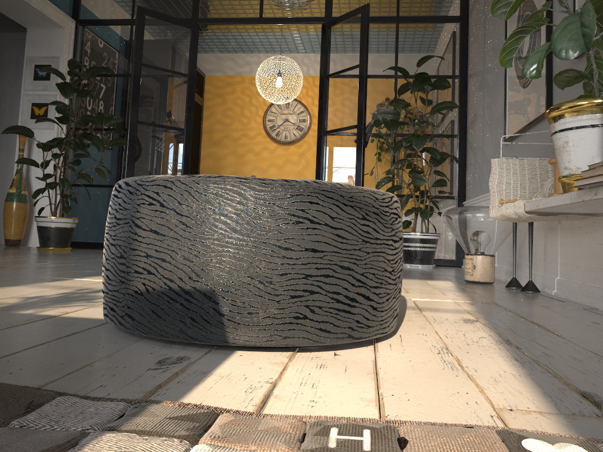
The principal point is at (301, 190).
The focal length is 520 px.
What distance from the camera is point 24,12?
16.3ft

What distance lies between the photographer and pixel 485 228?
111 inches

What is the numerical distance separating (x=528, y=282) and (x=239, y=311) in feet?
6.56

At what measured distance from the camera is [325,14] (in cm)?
514

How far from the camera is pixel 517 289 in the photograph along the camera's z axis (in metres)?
2.67

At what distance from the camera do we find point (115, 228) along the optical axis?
1.11 meters

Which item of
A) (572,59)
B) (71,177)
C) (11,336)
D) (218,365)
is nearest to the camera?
(218,365)

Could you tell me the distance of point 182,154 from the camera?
5.13 meters

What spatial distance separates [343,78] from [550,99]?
8.13 feet

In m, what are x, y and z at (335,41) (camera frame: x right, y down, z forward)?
(0.33, -1.42, 4.97)

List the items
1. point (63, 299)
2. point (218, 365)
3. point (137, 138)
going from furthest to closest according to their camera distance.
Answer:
point (137, 138)
point (63, 299)
point (218, 365)

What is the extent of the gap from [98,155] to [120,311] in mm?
4609

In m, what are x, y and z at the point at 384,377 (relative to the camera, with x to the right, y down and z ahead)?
(0.14, 0.31, 0.86)

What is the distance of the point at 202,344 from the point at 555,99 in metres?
2.24

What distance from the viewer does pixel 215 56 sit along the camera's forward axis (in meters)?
8.06

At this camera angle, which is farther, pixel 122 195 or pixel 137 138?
pixel 137 138

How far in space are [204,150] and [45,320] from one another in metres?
6.82

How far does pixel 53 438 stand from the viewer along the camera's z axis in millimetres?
498

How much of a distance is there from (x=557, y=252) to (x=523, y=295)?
0.28 m

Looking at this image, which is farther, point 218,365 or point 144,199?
point 144,199

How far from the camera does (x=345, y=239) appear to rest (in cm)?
103

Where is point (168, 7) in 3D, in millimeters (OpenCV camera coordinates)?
(-1366, -1878, 5359)
